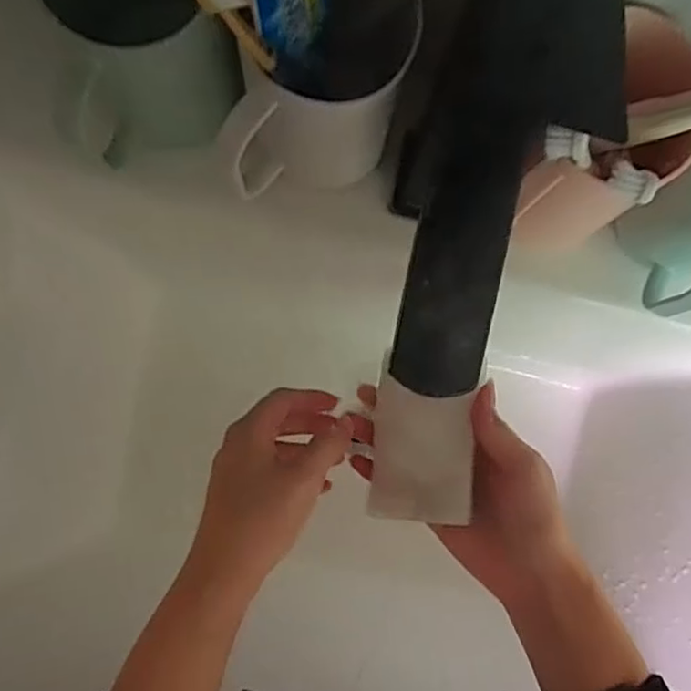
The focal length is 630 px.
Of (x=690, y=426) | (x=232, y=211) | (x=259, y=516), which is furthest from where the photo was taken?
(x=232, y=211)

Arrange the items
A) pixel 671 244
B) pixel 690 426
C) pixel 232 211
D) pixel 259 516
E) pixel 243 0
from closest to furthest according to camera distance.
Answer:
pixel 243 0
pixel 259 516
pixel 671 244
pixel 690 426
pixel 232 211

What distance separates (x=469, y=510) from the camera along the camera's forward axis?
0.339 metres

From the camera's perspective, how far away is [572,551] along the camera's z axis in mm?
311

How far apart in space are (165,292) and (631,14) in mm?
354

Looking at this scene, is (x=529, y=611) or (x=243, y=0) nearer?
(x=243, y=0)

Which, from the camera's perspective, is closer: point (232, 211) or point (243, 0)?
point (243, 0)

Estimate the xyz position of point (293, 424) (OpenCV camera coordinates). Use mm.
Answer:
(-33, 54, 400)

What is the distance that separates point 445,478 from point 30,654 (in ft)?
1.195

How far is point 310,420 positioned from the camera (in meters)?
0.406

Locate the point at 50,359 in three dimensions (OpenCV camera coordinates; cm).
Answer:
(-21.6, 1.6, 47.9)

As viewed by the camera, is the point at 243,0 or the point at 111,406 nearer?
the point at 243,0

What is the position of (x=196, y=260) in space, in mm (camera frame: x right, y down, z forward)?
(-114, -59, 511)

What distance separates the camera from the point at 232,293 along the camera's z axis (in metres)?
0.530

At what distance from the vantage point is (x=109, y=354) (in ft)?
1.668

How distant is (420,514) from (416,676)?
152 mm

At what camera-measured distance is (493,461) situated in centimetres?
33.9

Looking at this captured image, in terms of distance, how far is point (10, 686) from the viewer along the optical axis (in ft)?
1.482

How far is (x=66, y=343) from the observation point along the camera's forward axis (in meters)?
0.486

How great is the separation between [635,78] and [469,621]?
36.7 cm

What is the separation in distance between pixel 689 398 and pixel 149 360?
41.7 centimetres

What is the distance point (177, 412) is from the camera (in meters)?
0.544

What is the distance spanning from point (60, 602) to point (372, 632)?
0.827ft
